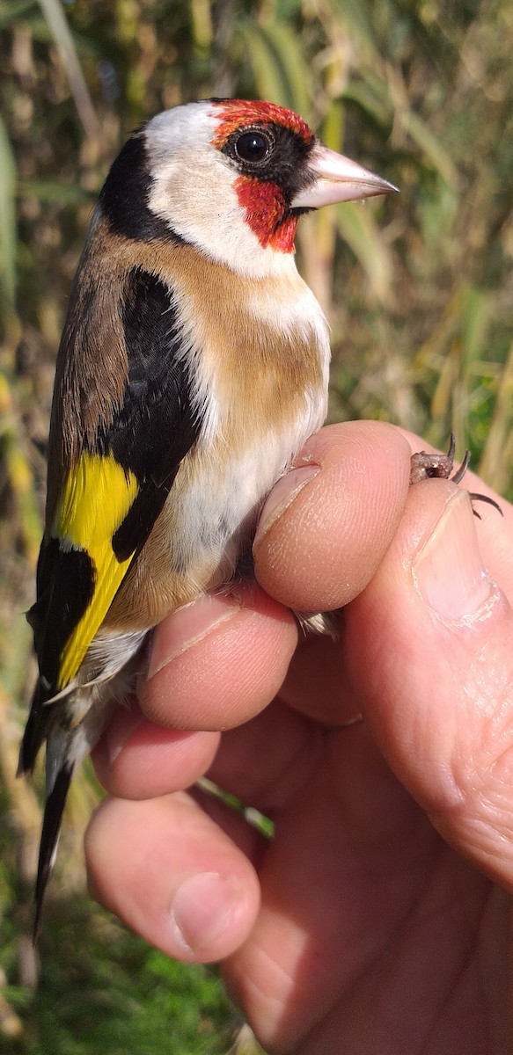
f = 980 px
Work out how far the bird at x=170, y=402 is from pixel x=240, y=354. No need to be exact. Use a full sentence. The vector from the bird at x=170, y=402 to pixel x=240, y=354 has a length of 1 cm.
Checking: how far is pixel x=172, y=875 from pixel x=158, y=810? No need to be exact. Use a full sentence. The distance of pixel x=172, y=875 from pixel x=158, y=810 is about 1 cm.
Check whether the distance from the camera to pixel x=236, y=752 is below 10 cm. no
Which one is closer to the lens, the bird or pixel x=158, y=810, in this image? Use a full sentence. Between pixel x=158, y=810 and the bird, the nearer to the camera turns out to be the bird.
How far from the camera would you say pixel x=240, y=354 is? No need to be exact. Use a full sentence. Pixel x=240, y=354 has a depth from the camera of 11 cm.
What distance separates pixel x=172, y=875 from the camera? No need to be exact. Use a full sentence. From the lens, pixel x=172, y=875 is about 13 cm away.
